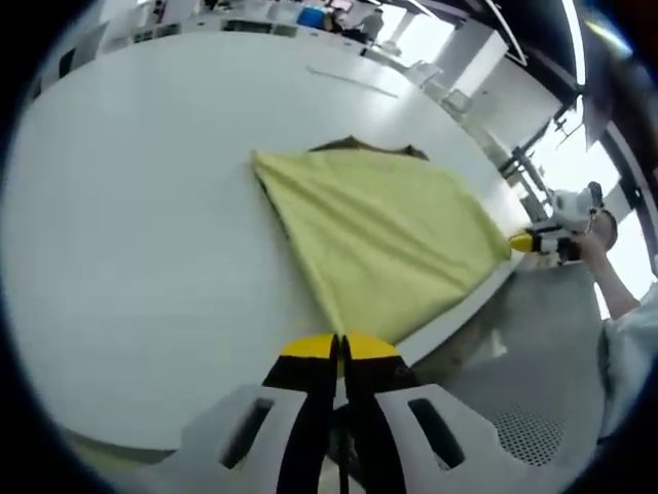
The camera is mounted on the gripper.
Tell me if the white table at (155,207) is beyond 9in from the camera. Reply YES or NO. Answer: NO
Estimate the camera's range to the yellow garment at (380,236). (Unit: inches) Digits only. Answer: 7.6
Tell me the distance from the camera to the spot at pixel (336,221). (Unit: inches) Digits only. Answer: 7.3
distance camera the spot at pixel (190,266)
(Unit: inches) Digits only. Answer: 4.8
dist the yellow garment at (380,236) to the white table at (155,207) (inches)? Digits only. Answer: 7.7
